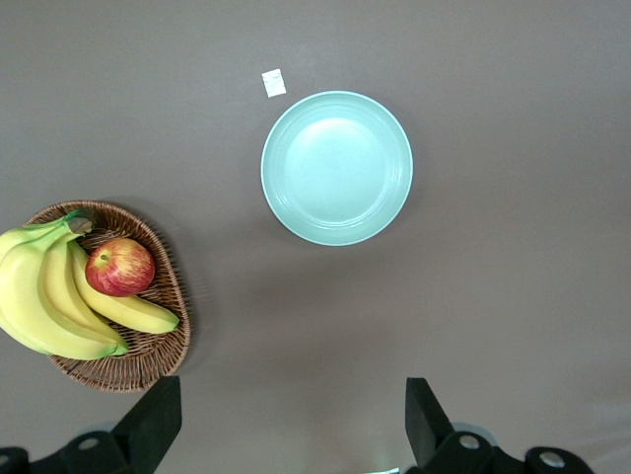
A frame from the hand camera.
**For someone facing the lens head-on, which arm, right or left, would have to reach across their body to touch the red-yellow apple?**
Left.

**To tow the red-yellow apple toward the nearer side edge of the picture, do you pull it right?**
No.

